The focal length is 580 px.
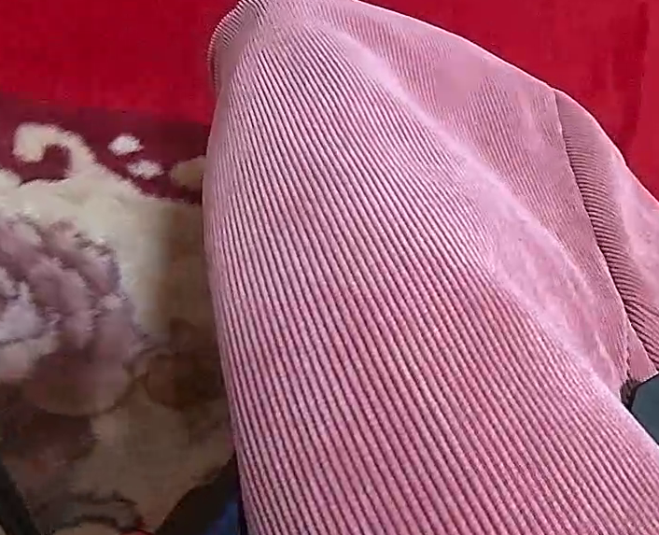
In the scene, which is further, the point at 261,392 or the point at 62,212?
the point at 62,212

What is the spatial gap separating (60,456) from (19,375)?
3.7cm

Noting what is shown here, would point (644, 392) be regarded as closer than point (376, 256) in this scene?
No

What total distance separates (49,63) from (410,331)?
0.351m

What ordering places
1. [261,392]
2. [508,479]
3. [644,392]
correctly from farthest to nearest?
[644,392] > [261,392] > [508,479]

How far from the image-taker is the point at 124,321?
24.5 centimetres

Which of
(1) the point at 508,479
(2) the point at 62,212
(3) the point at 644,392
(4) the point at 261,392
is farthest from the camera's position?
(2) the point at 62,212

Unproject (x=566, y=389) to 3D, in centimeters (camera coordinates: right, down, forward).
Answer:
(3.9, 2.1, 8.9)

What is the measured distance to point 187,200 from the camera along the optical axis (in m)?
0.304

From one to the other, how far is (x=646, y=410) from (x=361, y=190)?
0.091 meters

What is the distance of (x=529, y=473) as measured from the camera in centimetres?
8.0

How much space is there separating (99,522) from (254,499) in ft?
0.420

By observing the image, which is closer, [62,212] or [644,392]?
[644,392]

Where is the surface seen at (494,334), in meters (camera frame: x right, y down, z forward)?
(0.028, 0.012, 0.094)

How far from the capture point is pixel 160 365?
9.33 inches

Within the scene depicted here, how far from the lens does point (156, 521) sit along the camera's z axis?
19.2 centimetres

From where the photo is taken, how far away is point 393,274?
4.01 inches

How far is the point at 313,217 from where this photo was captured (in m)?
0.112

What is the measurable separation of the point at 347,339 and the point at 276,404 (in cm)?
1.7

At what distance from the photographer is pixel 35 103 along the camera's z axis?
30.9 cm

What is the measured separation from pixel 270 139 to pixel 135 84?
0.923ft

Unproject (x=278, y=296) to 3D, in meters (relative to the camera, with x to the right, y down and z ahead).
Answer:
(-0.010, 0.005, 0.107)

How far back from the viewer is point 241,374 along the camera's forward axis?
0.345 ft
